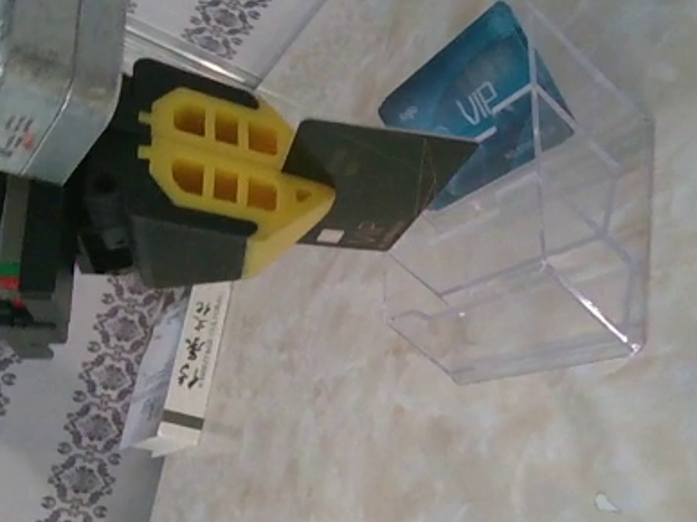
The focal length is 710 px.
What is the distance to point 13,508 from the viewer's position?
73.4cm

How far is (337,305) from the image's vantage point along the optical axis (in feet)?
1.58

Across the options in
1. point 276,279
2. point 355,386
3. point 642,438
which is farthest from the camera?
point 276,279

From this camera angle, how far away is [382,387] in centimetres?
39.2

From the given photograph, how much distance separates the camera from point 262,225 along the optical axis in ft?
0.69

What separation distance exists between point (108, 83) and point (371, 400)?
0.29 metres

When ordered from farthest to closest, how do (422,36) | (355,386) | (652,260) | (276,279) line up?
1. (276,279)
2. (422,36)
3. (355,386)
4. (652,260)

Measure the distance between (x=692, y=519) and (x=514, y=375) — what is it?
10.2 centimetres

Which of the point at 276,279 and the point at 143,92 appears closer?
the point at 143,92

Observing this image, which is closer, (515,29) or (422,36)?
(515,29)

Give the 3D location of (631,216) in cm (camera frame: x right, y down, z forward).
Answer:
(10.6, -1.6, 26.7)

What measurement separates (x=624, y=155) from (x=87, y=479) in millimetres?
699

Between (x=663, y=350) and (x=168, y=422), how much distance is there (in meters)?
0.52

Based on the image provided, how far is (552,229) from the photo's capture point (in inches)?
12.02

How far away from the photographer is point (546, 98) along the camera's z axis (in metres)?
0.26

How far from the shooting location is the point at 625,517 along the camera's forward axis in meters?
0.22

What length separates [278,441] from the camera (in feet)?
1.63

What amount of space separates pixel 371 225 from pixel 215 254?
6.2 cm

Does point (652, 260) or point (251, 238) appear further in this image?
point (652, 260)

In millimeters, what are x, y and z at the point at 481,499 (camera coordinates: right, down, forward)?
(55, 99, 288)

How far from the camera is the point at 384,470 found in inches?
14.24

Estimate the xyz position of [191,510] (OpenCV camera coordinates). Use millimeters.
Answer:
(-141, 225, 622)

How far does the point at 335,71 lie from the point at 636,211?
436mm
